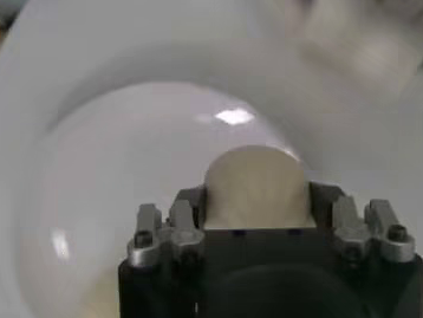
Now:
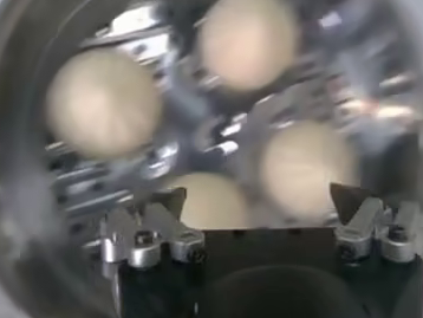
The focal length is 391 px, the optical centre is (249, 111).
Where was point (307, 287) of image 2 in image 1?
on the gripper
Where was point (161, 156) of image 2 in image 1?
out of view
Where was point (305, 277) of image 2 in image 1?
on the gripper
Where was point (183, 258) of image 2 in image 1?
on the gripper
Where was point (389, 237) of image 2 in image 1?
on the gripper
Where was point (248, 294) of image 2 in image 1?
on the gripper
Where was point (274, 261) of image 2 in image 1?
on the gripper
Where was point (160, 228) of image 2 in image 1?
on the gripper
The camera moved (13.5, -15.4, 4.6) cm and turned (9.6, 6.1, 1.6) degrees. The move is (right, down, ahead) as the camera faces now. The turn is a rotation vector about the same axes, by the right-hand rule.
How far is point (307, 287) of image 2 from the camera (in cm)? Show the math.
Same point in image 1: it moves with the camera, so can't triangulate
Depth ≈ 12.3 cm
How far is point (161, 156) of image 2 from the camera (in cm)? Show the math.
Same point in image 1: out of view, so can't triangulate
Depth ≈ 29.5 cm
